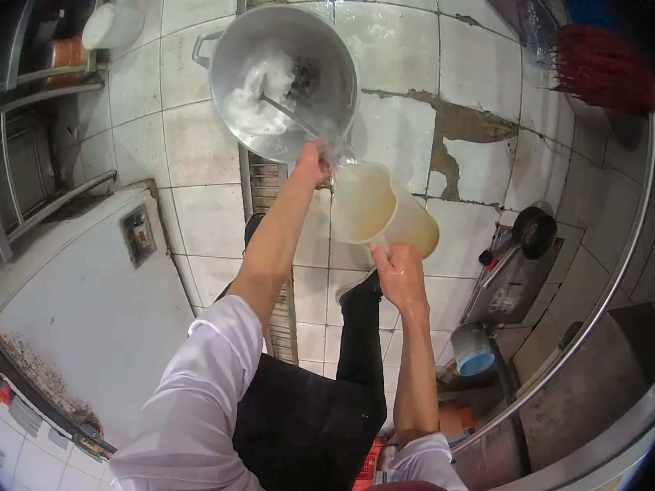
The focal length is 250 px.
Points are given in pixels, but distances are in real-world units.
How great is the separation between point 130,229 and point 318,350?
97.8 centimetres

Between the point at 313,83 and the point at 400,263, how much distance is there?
1.771ft

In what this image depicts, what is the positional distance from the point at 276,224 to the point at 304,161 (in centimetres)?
19.7

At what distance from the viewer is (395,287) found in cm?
35.2

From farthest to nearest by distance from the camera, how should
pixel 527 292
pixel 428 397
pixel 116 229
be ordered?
pixel 527 292 > pixel 116 229 > pixel 428 397

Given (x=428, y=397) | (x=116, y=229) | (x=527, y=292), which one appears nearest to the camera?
(x=428, y=397)

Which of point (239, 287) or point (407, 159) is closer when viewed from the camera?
point (239, 287)

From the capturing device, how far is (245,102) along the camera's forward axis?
618 millimetres

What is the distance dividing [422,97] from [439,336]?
40.03 inches

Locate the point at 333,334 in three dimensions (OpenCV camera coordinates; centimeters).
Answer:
(3.2, 40.2, 109.5)

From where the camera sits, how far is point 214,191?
0.810 m

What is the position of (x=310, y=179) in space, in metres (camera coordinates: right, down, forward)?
(-0.035, -0.137, 0.509)

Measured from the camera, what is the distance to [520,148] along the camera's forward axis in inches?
24.00

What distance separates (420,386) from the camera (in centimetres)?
32.7

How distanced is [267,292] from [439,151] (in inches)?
25.29

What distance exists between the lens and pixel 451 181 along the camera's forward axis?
715mm

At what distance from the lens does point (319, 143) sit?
21.70 inches

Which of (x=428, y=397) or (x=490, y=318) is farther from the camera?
(x=490, y=318)

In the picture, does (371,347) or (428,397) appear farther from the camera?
(371,347)

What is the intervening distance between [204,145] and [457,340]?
4.204 feet

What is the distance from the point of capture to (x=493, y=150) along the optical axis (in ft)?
2.105

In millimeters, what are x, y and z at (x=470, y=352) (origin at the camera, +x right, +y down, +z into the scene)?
(623, 453, 890)

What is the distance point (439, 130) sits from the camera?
638 millimetres
